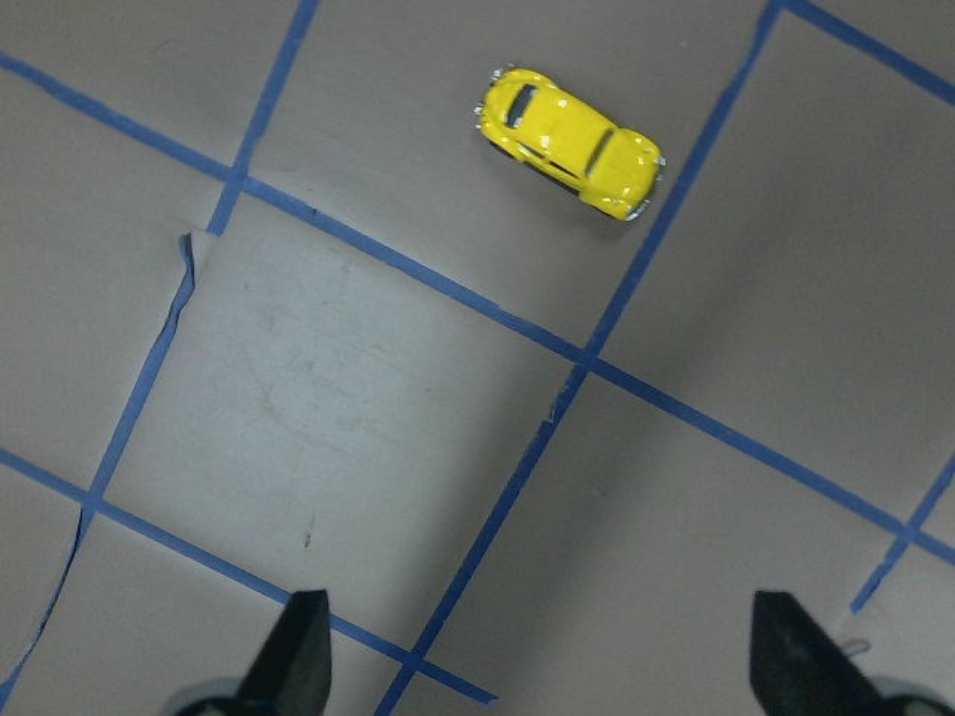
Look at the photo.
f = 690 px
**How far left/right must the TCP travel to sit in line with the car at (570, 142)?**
36 millimeters to the right

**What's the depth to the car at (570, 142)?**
377 millimeters

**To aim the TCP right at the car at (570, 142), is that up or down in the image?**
up

